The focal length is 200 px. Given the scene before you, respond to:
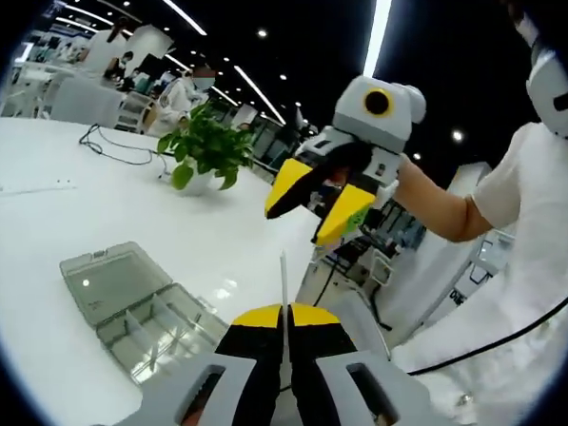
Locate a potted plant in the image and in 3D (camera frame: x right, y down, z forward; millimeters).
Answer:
(203, 156), at (-261, -184, 594)

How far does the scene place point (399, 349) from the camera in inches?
7.15

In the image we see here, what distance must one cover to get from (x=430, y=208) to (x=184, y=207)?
627mm

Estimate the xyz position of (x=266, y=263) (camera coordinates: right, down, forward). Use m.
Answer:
(-0.050, 0.148, 0.570)

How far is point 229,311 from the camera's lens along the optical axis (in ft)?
1.079

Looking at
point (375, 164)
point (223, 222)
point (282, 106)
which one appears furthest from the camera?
point (282, 106)

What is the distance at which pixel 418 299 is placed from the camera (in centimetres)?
169.4

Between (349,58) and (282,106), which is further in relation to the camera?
(282,106)

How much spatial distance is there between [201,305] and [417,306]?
226.7cm

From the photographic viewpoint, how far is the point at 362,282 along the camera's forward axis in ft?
8.995

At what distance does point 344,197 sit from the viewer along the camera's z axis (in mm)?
117

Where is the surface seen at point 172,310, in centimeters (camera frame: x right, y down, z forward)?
(-17.5, 15.3, 25.3)

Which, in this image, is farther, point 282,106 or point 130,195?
point 282,106

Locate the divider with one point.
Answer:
(284,273)

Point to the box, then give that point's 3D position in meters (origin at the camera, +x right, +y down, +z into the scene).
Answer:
(157, 320), at (-0.185, 0.157, 0.218)

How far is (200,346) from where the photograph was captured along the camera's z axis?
22.6cm

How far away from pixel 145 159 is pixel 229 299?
698mm

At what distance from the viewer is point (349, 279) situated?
2793mm

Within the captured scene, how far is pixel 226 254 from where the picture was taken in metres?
0.494

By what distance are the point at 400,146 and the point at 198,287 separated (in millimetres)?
382
